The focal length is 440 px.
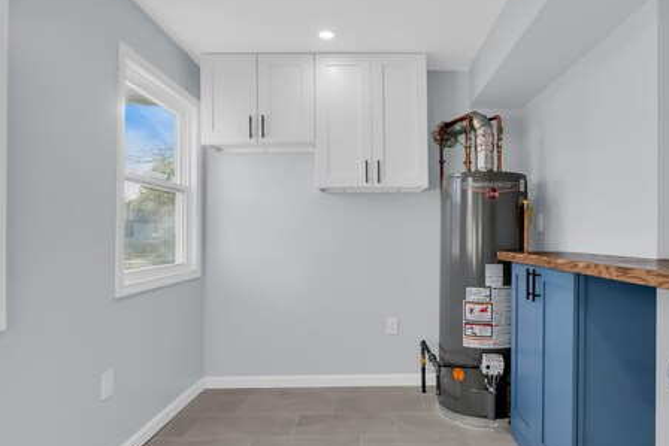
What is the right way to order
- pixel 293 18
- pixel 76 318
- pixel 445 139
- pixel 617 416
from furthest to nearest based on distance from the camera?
pixel 445 139, pixel 293 18, pixel 76 318, pixel 617 416

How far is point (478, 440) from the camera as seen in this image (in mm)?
2348

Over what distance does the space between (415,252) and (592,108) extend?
1594 millimetres

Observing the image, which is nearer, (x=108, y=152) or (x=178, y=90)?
(x=108, y=152)

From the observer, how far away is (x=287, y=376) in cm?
337

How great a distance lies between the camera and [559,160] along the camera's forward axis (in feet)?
8.22

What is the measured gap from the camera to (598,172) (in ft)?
6.61

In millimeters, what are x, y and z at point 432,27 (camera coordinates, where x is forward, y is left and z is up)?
(2611, -606, 1193)

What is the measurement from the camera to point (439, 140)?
10.0 ft

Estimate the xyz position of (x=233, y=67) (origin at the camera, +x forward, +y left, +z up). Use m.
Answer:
(3.13, 0.69, 1.08)

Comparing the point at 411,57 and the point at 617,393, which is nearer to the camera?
the point at 617,393

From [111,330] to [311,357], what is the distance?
1498mm

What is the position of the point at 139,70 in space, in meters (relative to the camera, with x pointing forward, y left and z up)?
(2.62, 1.10, 0.87)

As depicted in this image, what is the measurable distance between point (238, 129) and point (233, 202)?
0.58m

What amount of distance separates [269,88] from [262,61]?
193mm

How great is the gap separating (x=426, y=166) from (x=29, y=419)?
2455 mm

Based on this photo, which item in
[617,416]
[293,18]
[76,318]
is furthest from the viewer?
[293,18]

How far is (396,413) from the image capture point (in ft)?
9.02

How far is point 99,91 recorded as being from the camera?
224 centimetres

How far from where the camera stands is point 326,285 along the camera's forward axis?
3347mm

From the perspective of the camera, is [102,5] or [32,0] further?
[102,5]

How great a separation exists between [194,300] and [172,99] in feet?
4.65

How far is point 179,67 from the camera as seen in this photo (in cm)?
306
